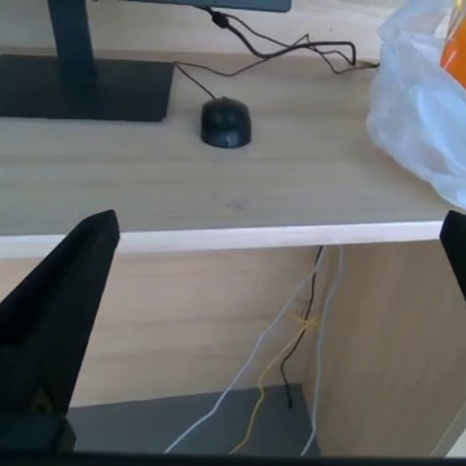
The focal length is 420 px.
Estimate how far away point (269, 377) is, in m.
1.220
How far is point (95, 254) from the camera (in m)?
0.114
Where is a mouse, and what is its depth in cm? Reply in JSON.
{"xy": [224, 114], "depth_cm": 43.5}
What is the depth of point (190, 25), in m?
0.695
